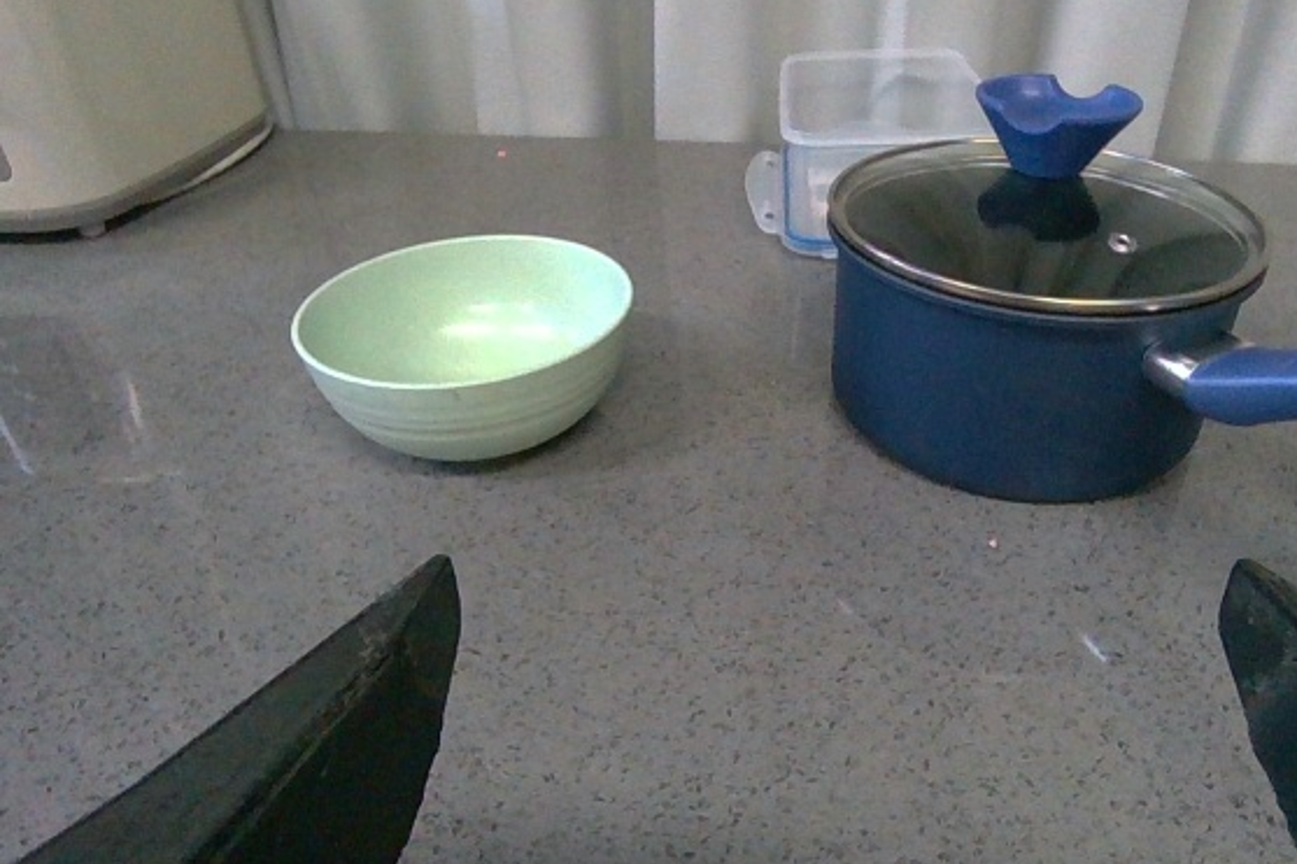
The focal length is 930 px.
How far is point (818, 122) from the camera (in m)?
0.718
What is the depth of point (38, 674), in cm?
28.4
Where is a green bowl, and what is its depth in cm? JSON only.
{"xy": [457, 350], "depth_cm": 42.9}
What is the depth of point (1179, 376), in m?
0.302
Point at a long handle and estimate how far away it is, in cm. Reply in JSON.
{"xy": [1239, 385], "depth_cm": 28.2}
